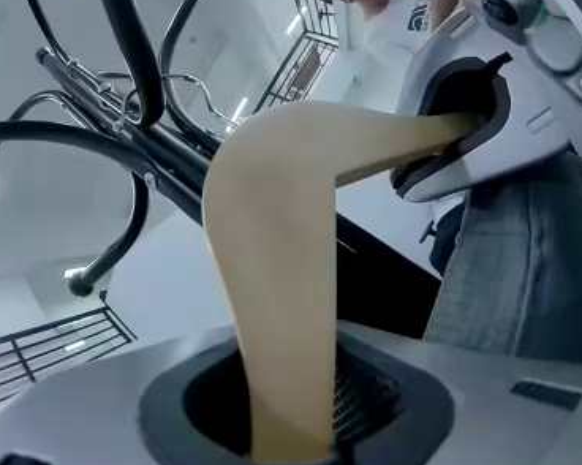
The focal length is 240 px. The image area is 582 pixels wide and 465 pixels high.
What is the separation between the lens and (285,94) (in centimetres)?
420.3

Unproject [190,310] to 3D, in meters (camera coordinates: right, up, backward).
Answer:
(-1.257, -1.008, -2.854)

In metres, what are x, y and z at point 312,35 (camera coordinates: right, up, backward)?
(0.447, 4.003, -3.909)

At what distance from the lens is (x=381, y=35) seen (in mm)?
715

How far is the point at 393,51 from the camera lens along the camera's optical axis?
0.72 meters

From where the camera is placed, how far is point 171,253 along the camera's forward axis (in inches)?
116.20

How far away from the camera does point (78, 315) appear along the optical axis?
3127 mm

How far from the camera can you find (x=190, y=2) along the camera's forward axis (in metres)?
0.18

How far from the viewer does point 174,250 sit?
2.93m

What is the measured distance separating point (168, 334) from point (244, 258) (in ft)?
11.84

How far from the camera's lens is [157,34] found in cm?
333.4

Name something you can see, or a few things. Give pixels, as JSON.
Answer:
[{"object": "grey garment", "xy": [541, 261]}]
